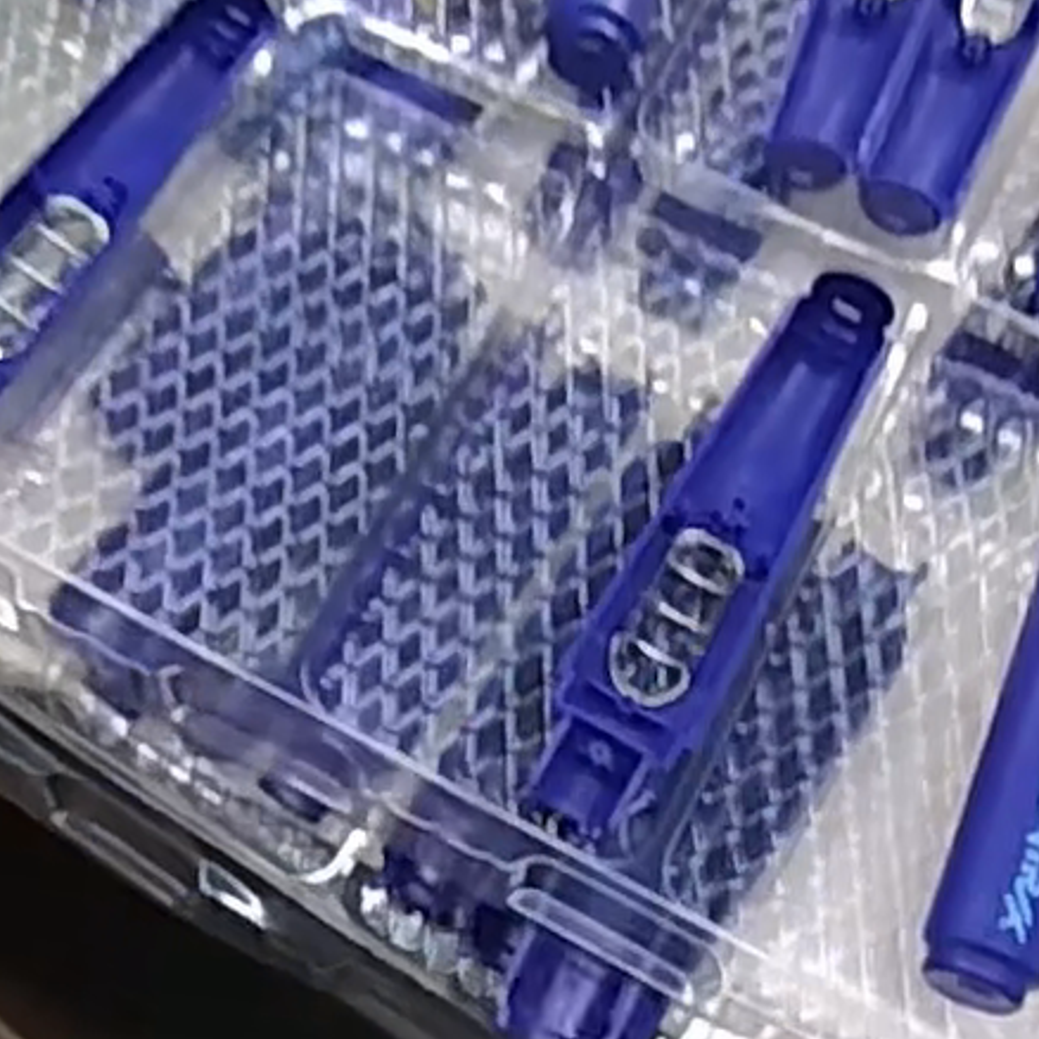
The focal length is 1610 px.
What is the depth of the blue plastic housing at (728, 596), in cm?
44.6
